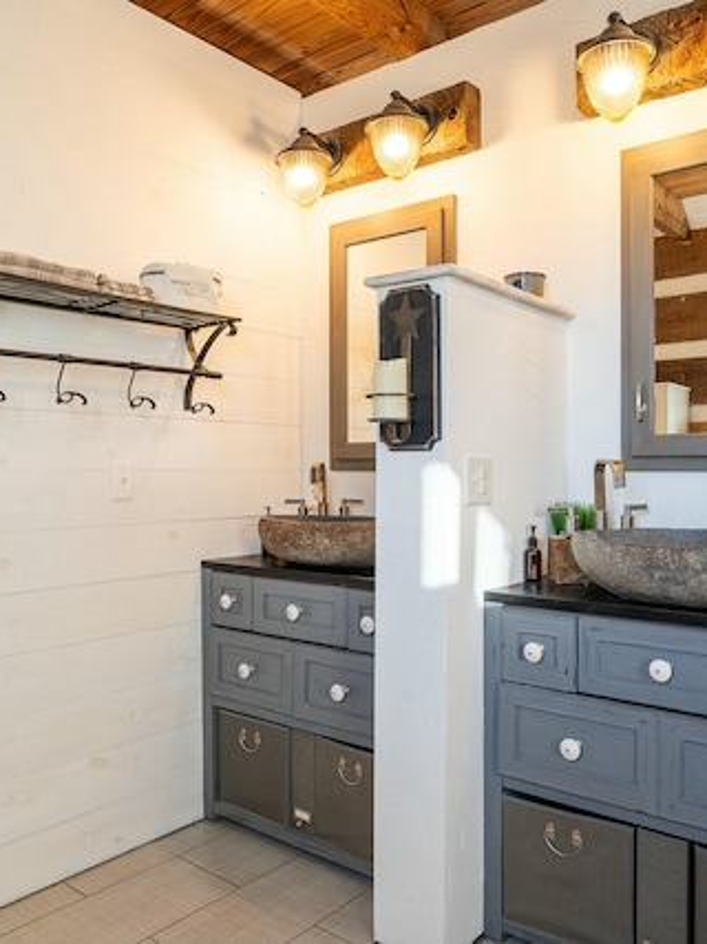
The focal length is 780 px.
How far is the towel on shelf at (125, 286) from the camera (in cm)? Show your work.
Endpoints: (97, 281), (153, 295)
Real size ≈ 16.8 cm
Size in pixels = √((153 - 97)² + (295 - 281)²) = 58 px
Distance = focal length · real size / size in pixels = 780 · 16.8 / 58 = 225.9 cm
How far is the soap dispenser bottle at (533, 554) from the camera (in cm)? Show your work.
Endpoints: (533, 524), (532, 583)
Real size ≈ 16.2 cm
Size in pixels = √((533 - 532)² + (583 - 524)²) = 59 px
Distance = focal length · real size / size in pixels = 780 · 16.2 / 59 = 214.2 cm
